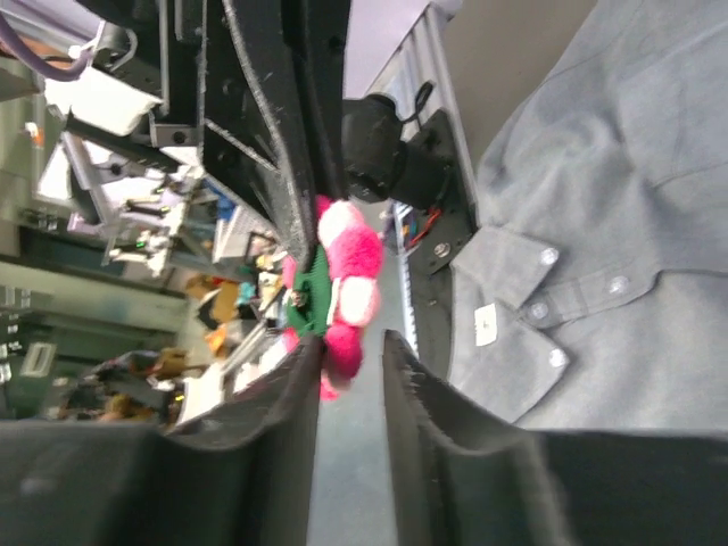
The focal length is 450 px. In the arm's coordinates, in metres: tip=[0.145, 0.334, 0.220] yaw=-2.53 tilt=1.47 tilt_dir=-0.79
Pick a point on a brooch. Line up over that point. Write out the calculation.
Brooch: at (347, 273)
Going straight down, the gripper lands at: (663, 408)
Offset right in the image ≈ 0.023 m (measured in the arm's xy plane; from this camera angle, the point appears left of the landing spot)
Offset up in the image ≈ 0.008 m
Image right, in the arm's axes = (cos(yaw), sin(yaw)) = (cos(-2.53), sin(-2.53)) = (-0.819, -0.574)
Image up, in the arm's axes = (-sin(yaw), cos(yaw)) = (0.574, -0.819)
Move = offset right × image right + offset up × image up = 0.023 × (-0.819, -0.574) + 0.008 × (0.574, -0.819) = (-0.014, -0.020) m
Target = tip + move = (0.145, 0.334) + (-0.014, -0.020) = (0.131, 0.314) m
Length of the move = √((-0.014)² + (-0.020)²) = 0.024 m
Lined up to begin with (within 0.02 m)? 0.024 ≥ 0.02, so no
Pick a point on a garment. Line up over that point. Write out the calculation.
Garment: at (603, 228)
Going straight down, the gripper lands at: (663, 408)
Offset right in the image ≈ -0.003 m
Offset up in the image ≈ 0.126 m
Image right, in the arm's axes = (cos(yaw), sin(yaw)) = (cos(-2.53), sin(-2.53)) = (-0.819, -0.574)
Image up, in the arm's axes = (-sin(yaw), cos(yaw)) = (0.574, -0.819)
Move = offset right × image right + offset up × image up = -0.003 × (-0.819, -0.574) + 0.126 × (0.574, -0.819) = (0.075, -0.101) m
Target = tip + move = (0.145, 0.334) + (0.075, -0.101) = (0.220, 0.233) m
Length of the move = √(0.075² + (-0.101)²) = 0.126 m
Lined up to begin with (within 0.02 m)? 0.126 ≥ 0.02, so no
